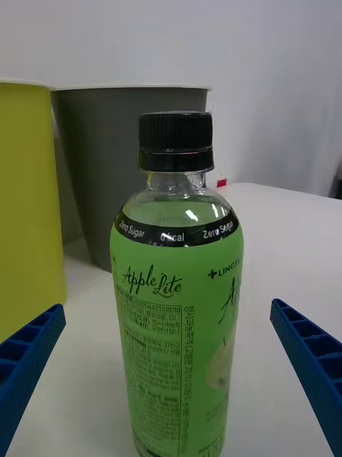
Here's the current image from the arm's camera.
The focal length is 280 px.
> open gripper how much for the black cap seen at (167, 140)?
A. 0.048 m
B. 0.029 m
B. 0.029 m
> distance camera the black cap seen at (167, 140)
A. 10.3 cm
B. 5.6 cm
A. 10.3 cm
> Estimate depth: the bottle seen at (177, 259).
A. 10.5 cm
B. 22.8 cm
A. 10.5 cm
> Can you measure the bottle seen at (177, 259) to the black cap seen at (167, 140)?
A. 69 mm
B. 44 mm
B. 44 mm
